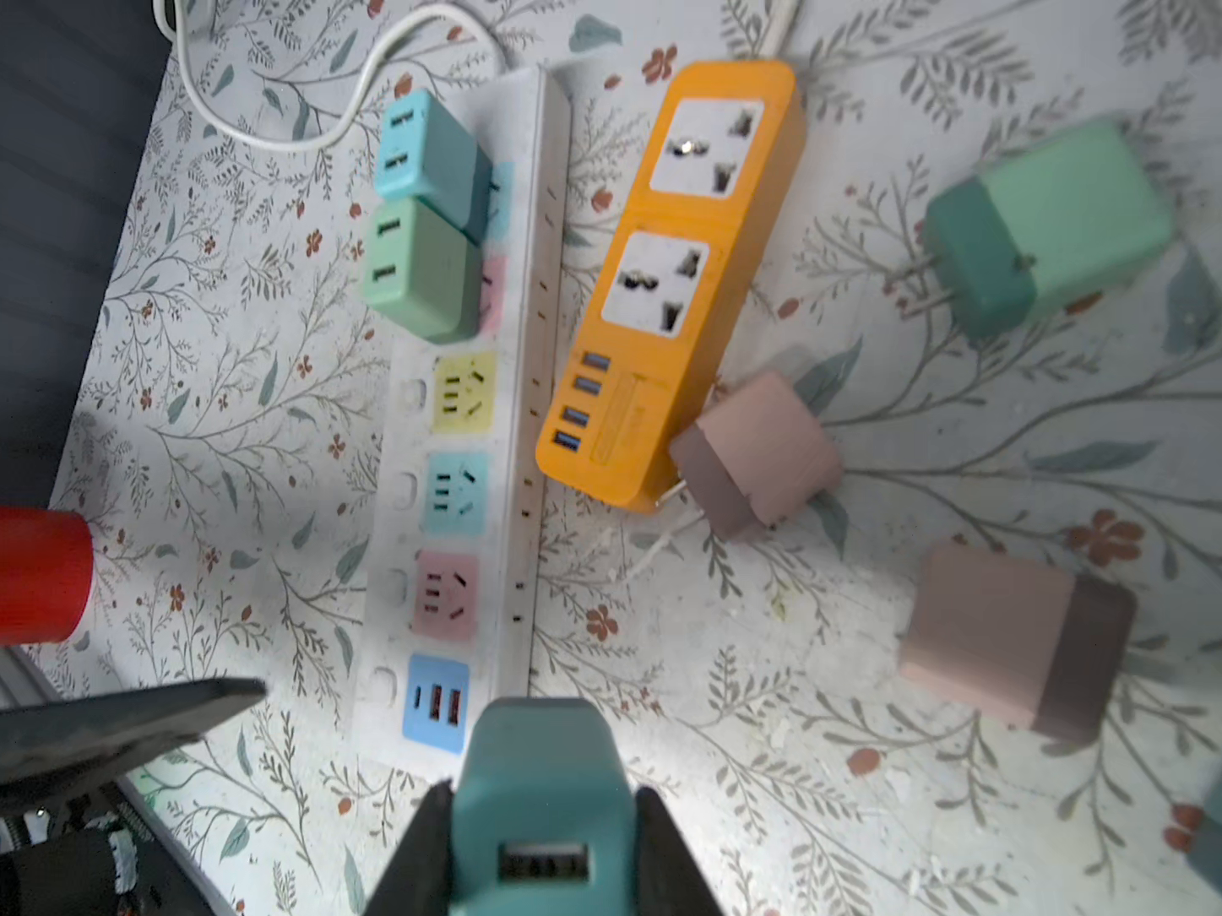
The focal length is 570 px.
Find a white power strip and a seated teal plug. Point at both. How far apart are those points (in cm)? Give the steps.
White power strip: at (443, 656), depth ≈ 24.3 cm
Seated teal plug: at (432, 163), depth ≈ 22.7 cm
Gap across the image ≈ 18.7 cm
Depth gap = 24.3 - 22.7 = 1.6 cm
Total distance = sqrt(gap across the image^2 + depth gap^2) = sqrt(18.7^2 + 1.6^2) = 18.8 cm
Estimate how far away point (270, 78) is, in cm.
42.5
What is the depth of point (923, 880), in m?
0.18
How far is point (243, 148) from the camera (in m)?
0.43
